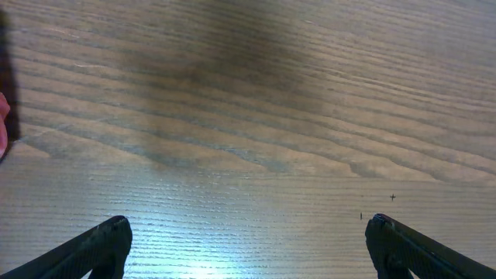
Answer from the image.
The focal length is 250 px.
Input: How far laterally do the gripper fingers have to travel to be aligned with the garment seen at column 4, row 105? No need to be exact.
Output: Left by 6 inches.
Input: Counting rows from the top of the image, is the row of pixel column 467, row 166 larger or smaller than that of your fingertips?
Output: Smaller.
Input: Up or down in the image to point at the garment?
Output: Up.
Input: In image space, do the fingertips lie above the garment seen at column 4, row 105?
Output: No.
